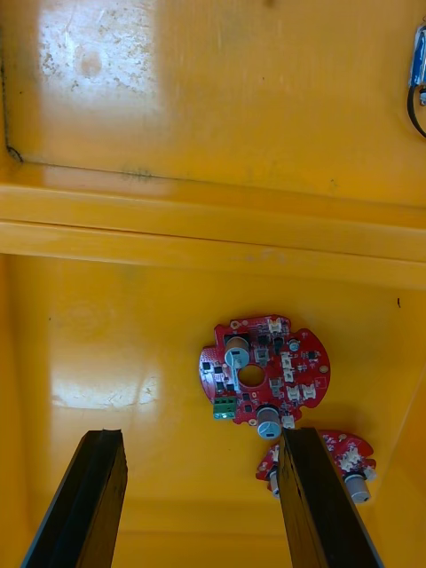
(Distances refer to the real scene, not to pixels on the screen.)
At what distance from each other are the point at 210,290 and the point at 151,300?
40mm

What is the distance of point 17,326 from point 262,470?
0.220m

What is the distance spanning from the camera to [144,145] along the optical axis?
0.667 feet

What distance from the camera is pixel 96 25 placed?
0.182 m

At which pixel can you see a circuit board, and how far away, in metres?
[264, 372], 0.248 metres

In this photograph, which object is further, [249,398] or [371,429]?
[371,429]

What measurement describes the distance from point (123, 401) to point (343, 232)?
0.198m

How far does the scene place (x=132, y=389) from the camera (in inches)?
10.17

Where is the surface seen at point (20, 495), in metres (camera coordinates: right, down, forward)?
(-0.148, 0.177, 0.277)

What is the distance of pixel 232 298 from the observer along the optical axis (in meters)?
0.236

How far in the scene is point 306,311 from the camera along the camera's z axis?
9.52 inches

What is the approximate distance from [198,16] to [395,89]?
0.387 feet

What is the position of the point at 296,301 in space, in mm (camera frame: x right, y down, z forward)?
(63, 18, 239)

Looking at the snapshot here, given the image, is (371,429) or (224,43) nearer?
(224,43)

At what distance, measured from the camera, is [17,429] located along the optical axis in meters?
0.260

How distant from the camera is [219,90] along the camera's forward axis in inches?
7.68

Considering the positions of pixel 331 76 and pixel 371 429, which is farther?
pixel 371 429

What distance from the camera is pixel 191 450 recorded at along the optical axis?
28.1 cm
